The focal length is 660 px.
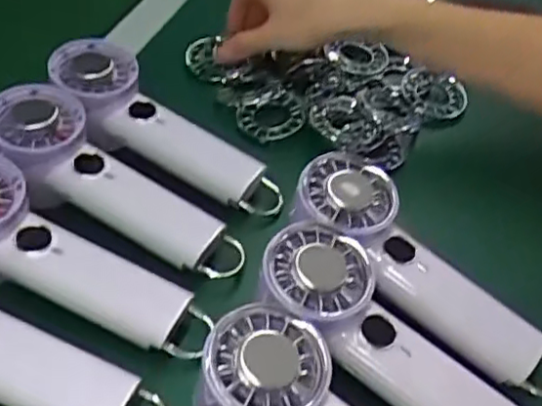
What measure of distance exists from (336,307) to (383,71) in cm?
31.2

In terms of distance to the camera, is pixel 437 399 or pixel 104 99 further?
pixel 104 99

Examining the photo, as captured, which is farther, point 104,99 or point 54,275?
point 104,99

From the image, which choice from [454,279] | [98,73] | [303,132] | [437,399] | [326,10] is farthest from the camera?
[326,10]

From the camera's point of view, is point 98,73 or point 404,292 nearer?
point 404,292

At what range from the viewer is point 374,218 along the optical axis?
40.3cm

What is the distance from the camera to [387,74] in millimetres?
609

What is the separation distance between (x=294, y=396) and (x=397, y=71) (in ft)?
1.270

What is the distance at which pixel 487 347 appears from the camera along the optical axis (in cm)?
37.9

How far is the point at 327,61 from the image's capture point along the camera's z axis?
58.7 cm

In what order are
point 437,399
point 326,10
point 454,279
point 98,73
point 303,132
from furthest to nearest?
point 326,10, point 303,132, point 98,73, point 454,279, point 437,399

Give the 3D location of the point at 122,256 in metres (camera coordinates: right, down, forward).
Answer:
(-0.089, 0.032, 0.396)

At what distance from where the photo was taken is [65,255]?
38.9cm

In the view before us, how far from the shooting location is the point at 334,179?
1.323ft

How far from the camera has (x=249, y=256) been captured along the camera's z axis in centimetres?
43.5

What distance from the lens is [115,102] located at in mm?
480

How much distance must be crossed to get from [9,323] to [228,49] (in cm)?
30.5

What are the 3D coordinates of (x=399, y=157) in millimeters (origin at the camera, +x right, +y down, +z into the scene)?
(102, -36, 522)

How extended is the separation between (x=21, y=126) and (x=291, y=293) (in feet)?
0.678

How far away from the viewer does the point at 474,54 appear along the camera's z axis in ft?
1.907

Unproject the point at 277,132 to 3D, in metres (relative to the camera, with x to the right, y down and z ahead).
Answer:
(0.006, -0.057, 0.528)

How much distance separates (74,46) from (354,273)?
29.6 cm

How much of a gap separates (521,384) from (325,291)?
0.416ft
